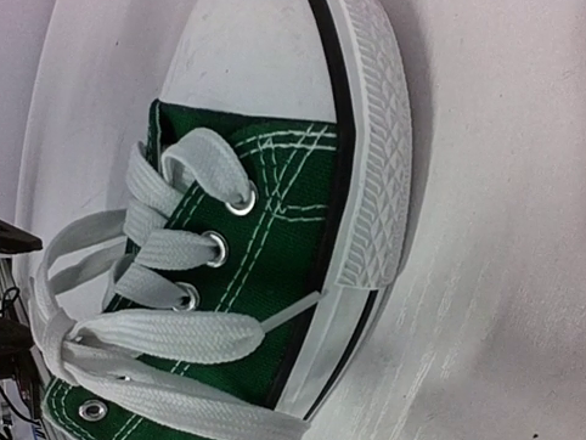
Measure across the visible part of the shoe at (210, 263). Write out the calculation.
Physical size: about 7.9 cm
Edge pixels: (123, 211), (355, 349)
Apparent size = sqrt((355 - 123)^2 + (349 - 211)^2) = 270 px
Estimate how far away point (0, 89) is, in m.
0.467
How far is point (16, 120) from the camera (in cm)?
50.1
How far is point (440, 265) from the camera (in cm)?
10.4
